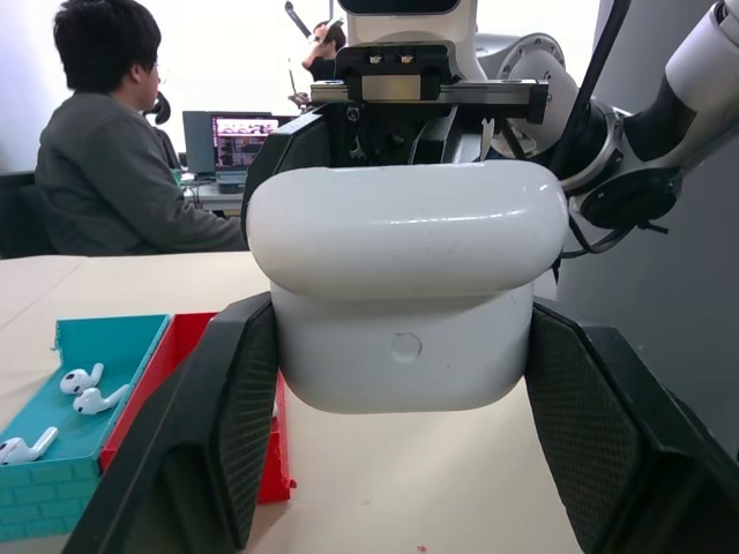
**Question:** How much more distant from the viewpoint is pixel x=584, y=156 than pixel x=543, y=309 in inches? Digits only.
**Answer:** 8.1

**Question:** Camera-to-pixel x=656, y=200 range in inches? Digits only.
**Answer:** 11.9

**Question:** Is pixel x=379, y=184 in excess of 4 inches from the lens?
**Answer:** No.

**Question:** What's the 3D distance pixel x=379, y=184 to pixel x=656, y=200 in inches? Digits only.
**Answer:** 11.7

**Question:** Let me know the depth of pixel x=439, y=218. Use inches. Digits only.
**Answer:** 2.8

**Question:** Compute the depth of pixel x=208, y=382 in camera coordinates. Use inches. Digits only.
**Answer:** 2.6

